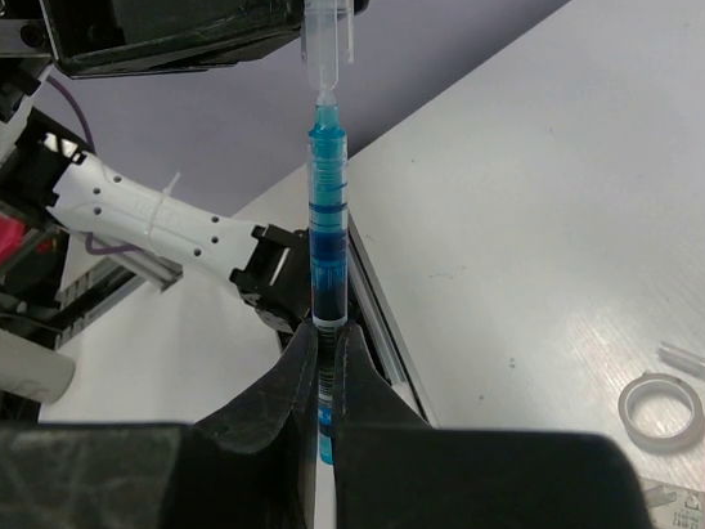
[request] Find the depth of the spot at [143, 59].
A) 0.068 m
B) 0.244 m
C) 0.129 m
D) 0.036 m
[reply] C) 0.129 m
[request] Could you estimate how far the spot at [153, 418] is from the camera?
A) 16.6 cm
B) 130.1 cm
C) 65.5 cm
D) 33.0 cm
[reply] C) 65.5 cm
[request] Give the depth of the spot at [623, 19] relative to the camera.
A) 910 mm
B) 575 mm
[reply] B) 575 mm
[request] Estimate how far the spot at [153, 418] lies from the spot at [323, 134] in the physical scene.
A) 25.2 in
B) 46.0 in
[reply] A) 25.2 in
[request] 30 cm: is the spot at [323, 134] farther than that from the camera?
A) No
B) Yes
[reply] A) No
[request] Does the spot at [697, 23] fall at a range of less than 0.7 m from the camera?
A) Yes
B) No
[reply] A) Yes
